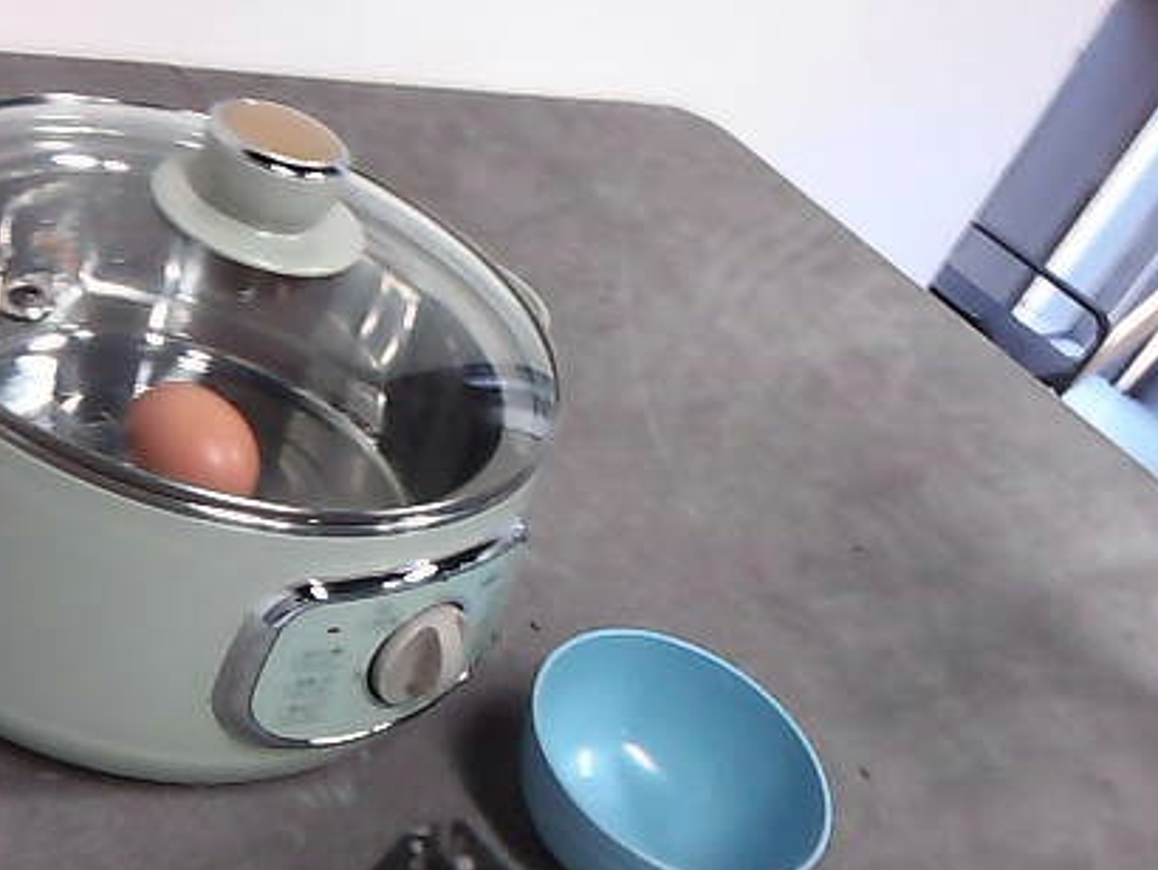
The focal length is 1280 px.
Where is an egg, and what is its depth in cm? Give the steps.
Pixel: (193, 442)
Opposite edges: (127, 419), (259, 449)
Size in pixels = √((259 - 127)² + (449 - 419)²) = 135 px
Real size ≈ 5.0 cm
Depth = focal length · real size / size in pixels = 1280 · 5.0 / 135 = 47.4 cm
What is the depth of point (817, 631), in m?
0.649
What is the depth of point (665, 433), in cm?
73.9
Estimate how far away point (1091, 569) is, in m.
0.797
